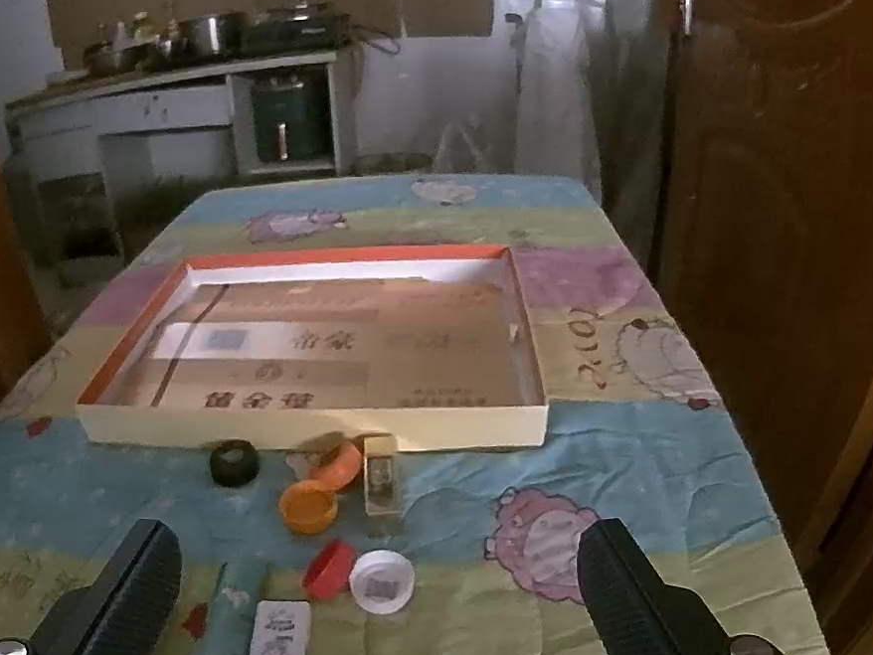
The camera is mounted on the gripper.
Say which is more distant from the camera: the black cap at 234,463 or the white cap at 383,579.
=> black cap
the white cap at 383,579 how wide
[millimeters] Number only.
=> 31
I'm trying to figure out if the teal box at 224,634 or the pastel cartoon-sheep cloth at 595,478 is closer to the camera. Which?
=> teal box
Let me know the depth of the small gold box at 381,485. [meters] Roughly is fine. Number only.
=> 0.32
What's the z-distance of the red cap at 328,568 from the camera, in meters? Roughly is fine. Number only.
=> 0.27
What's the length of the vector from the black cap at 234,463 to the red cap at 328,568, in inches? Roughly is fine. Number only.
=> 4
